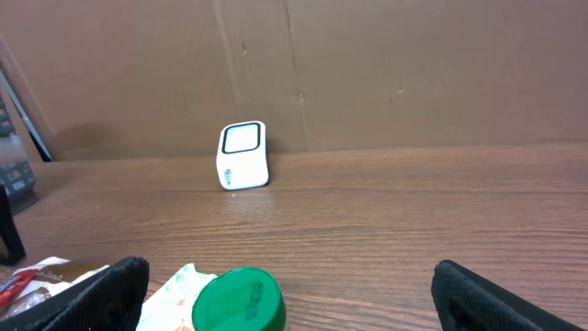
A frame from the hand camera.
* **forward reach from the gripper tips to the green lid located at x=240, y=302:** 3.2 inches
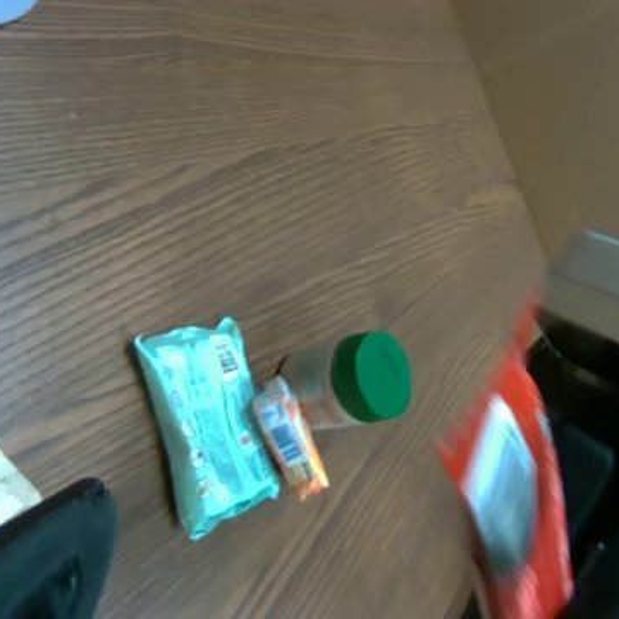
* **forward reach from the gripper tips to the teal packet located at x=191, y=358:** 9.5 inches
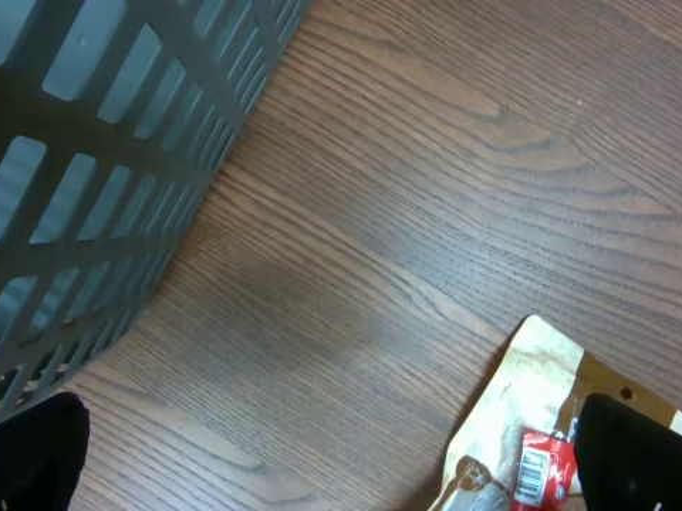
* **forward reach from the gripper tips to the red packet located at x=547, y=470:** 4.9 inches
